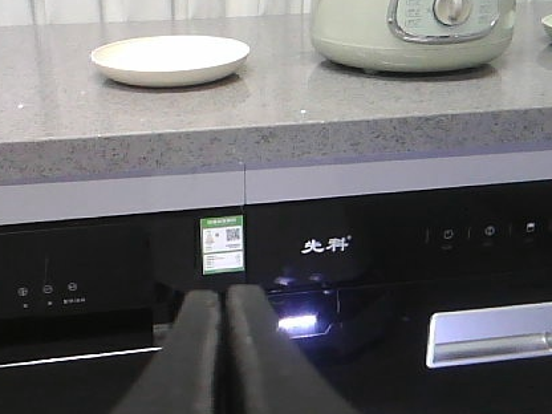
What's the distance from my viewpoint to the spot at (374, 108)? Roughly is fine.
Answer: About 68 cm from the camera.
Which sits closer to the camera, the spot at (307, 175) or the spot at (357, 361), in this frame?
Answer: The closer one is the spot at (307, 175).
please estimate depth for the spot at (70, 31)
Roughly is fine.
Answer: Roughly 109 cm.
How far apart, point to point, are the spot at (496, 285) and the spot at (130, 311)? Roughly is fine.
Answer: approx 41 cm
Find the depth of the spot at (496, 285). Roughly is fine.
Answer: Around 78 cm.
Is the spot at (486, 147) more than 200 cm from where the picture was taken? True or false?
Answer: False
